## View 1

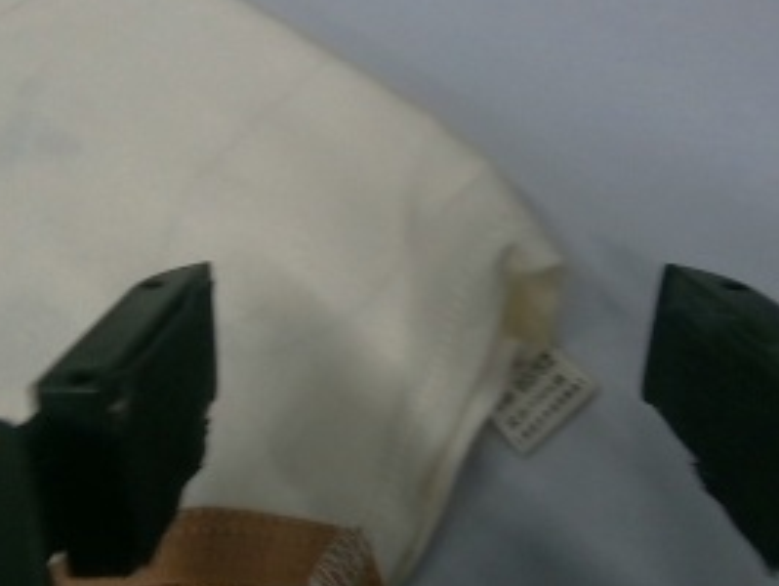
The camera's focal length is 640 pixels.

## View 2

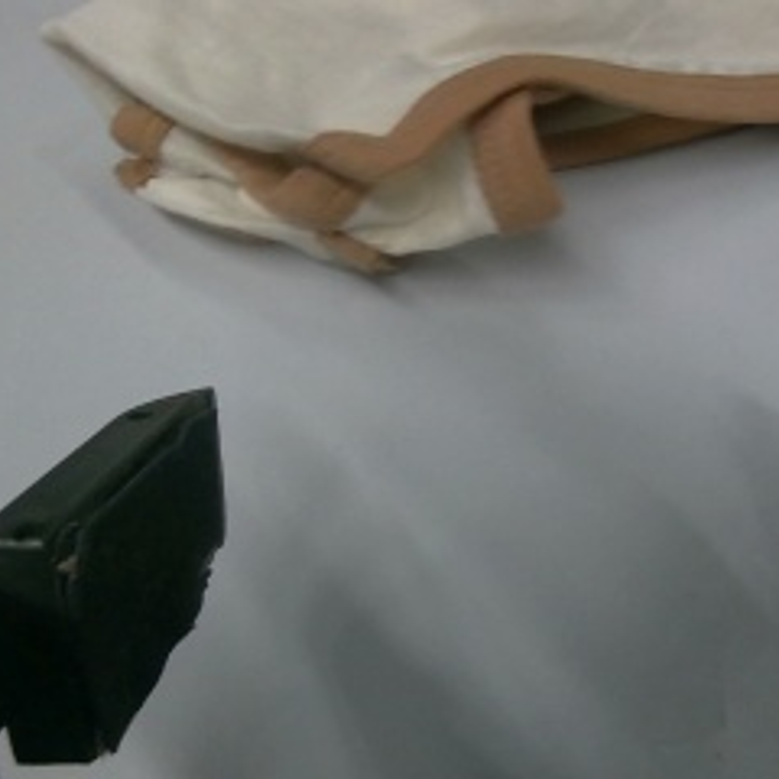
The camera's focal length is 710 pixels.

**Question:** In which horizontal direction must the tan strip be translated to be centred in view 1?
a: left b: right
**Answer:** b: right

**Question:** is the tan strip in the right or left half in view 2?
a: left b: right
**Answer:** b: right

